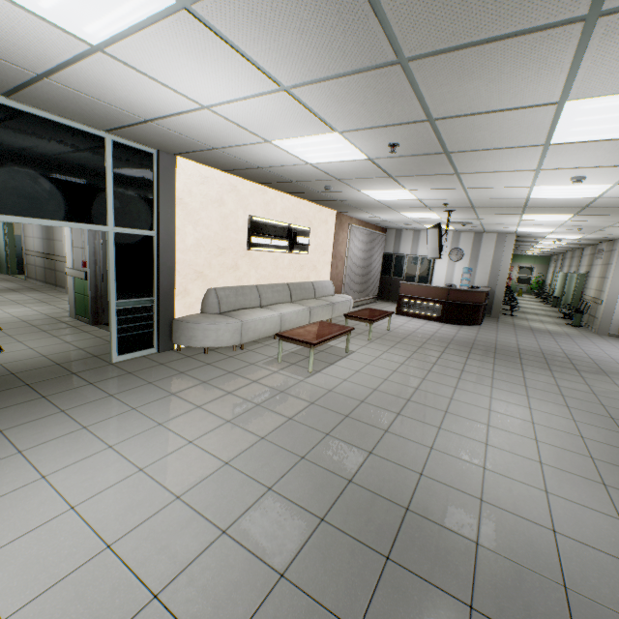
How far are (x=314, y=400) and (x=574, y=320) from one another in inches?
502

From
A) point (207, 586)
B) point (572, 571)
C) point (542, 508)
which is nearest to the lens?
point (207, 586)

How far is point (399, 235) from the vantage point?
45.9 feet

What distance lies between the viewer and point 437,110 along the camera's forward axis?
9.13ft

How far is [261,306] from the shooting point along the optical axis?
279 inches

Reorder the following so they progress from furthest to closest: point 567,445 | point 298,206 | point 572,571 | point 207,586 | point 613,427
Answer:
point 298,206, point 613,427, point 567,445, point 572,571, point 207,586

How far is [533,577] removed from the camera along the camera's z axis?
6.59 feet

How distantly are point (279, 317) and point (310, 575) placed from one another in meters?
5.06

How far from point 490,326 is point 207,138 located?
10302mm

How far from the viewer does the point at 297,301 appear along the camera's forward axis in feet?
27.4

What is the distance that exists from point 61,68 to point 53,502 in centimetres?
350

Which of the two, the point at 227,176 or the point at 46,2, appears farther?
the point at 227,176

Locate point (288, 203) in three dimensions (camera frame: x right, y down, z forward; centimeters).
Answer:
(-52, -266, 779)

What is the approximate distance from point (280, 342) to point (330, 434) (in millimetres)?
2220

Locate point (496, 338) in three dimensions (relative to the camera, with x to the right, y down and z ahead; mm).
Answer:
(5352, 816, 8852)

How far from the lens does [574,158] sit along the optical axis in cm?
362

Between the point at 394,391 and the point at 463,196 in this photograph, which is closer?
the point at 394,391

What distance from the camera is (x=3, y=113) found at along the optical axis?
3.38m

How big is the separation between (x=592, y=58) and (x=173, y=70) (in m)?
2.95

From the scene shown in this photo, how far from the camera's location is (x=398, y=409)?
162 inches

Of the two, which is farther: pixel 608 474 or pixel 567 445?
pixel 567 445

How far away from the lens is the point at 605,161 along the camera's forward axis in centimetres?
362

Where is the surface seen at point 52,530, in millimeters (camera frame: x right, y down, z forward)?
(-1695, 1459, 2043)
